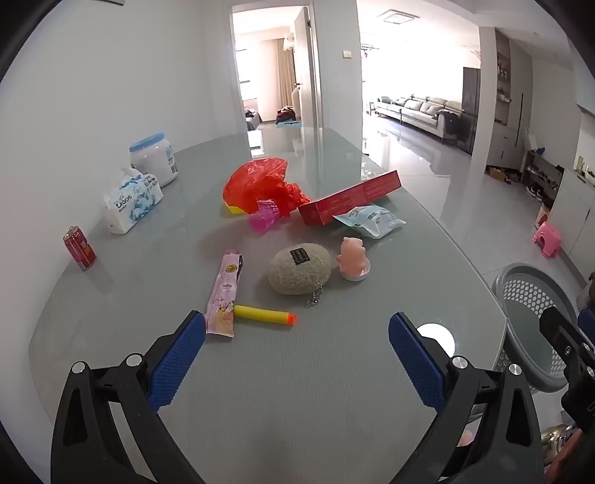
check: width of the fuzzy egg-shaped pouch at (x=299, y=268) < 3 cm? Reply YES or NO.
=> NO.
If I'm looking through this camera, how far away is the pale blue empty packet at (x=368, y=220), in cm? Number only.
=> 30.5
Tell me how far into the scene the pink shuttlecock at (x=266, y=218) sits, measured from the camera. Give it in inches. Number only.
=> 14.1
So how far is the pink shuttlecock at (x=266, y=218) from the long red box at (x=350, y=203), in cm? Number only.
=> 13.5
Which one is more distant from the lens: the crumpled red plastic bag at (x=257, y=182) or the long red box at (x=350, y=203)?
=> long red box
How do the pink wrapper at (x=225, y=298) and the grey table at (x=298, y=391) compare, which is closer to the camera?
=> grey table
